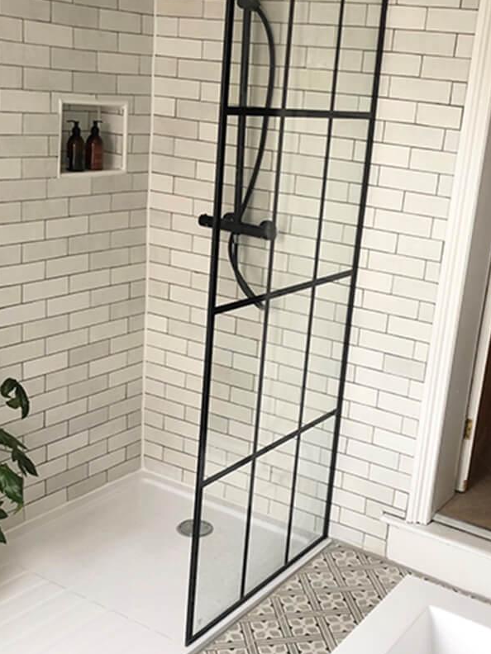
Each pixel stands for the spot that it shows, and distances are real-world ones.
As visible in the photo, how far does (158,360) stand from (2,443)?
994mm

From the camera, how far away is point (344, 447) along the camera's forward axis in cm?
326

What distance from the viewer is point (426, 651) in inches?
60.2

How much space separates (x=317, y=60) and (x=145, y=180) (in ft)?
3.63

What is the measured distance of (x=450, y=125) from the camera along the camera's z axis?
2.82m

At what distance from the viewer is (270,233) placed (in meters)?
2.55

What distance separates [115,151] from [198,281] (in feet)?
1.93

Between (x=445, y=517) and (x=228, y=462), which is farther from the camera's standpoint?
(x=445, y=517)

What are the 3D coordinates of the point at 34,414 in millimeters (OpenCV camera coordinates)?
(-781, 329, 3245)

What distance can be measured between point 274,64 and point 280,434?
46.8 inches

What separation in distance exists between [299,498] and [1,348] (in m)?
1.18

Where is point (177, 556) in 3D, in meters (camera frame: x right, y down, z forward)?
(-0.25, 0.85, 3.17)

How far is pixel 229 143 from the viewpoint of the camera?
2.40m

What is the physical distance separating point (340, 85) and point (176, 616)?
1.80 metres

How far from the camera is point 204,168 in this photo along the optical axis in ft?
11.0

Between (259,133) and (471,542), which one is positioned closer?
(259,133)

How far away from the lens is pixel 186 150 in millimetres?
3406

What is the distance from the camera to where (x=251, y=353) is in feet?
8.57

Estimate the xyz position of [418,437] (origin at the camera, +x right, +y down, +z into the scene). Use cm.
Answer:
(63, 40, 306)

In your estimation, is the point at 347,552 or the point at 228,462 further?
the point at 347,552

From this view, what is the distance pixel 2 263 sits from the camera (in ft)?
9.79
